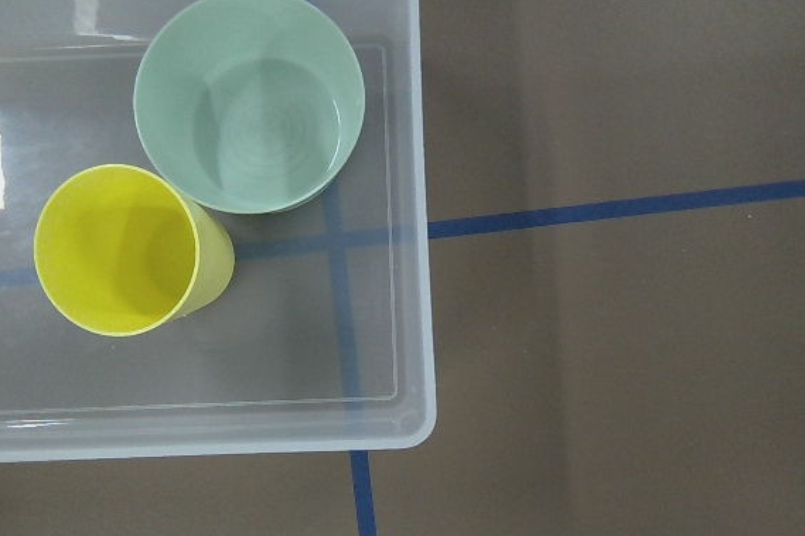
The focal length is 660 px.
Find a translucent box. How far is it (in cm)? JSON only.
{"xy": [420, 335], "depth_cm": 28.7}
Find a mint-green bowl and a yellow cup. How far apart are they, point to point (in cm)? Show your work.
Mint-green bowl: at (251, 116), depth ~ 38.3 cm
Yellow cup: at (123, 251), depth ~ 36.0 cm
Gap across the image ~ 10.3 cm
Depth gap = 38.3 - 36.0 = 2.3 cm
Distance = sqrt(gap across the image**2 + depth gap**2) = sqrt(10.3**2 + 2.3**2) = 10.6 cm
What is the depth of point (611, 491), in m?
0.375
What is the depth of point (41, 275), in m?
0.300
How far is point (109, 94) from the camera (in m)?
0.385
